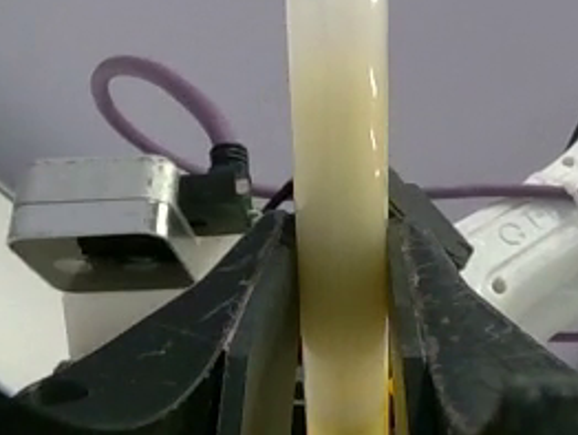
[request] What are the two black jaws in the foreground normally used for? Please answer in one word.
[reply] Gripping
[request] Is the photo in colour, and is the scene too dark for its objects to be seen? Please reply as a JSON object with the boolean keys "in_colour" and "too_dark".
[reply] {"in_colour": true, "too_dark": false}
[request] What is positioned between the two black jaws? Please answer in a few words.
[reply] A pale, cream-coloured cylindrical object
[request] I need the actual distance from the point seen at [338, 257] to pixel [448, 338], not the on-screen one. I need it in inches.
[reply] 1.8 inches
